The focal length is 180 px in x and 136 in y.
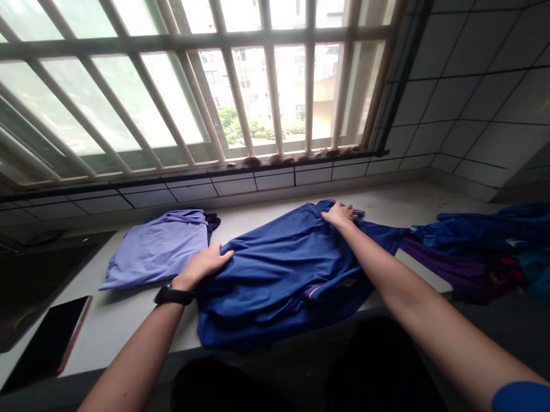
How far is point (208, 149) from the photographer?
0.579 metres

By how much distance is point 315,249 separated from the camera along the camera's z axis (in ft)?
1.514

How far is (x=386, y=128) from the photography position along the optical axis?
23.95 inches

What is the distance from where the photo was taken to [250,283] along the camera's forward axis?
37.5cm

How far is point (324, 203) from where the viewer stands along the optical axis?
25.42 inches

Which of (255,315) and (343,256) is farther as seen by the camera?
(343,256)

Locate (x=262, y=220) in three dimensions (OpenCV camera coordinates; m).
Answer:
(-0.049, 0.074, 0.706)

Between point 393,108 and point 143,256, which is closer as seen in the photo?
point 143,256

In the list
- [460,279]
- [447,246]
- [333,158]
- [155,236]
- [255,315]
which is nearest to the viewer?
[255,315]

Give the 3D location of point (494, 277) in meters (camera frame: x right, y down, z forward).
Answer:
(0.465, 0.201, 0.364)

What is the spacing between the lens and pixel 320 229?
0.528 meters

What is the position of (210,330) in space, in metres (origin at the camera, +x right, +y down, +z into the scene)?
(-0.116, 0.296, 0.313)

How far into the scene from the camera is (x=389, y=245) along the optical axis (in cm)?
46.4

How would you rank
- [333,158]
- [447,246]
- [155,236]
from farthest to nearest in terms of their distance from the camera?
1. [333,158]
2. [155,236]
3. [447,246]

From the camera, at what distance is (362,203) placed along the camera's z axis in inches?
26.10

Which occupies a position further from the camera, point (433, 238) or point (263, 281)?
point (433, 238)

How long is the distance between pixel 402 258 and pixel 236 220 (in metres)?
0.545

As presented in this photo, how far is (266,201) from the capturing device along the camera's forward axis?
29.48 inches

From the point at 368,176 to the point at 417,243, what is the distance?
0.424 m

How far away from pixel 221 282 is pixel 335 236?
0.327m

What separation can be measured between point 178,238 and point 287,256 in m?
0.317

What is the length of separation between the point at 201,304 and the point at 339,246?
0.359 m

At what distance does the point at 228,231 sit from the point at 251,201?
0.583 ft
